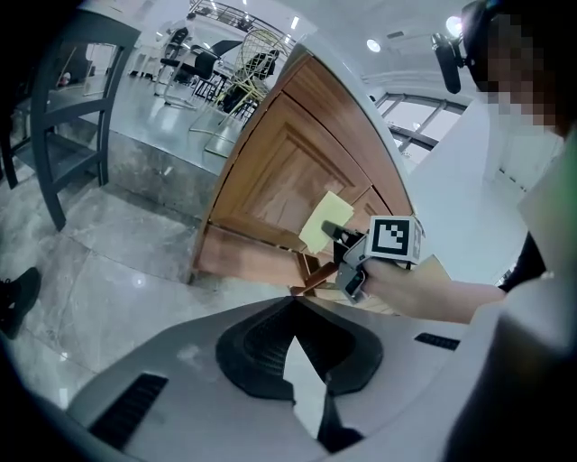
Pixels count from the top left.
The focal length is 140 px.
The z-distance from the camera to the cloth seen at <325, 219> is 314 mm.
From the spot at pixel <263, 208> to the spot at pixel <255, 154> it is 117 mm.
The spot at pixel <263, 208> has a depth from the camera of 294 mm.
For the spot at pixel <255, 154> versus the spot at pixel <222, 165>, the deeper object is the spot at pixel <222, 165>.
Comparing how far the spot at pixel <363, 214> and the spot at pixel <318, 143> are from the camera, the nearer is the spot at pixel <318, 143>.
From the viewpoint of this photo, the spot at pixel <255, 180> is 244 mm away.
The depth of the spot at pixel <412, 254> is 147 mm.
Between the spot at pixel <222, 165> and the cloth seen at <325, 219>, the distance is 651 mm.
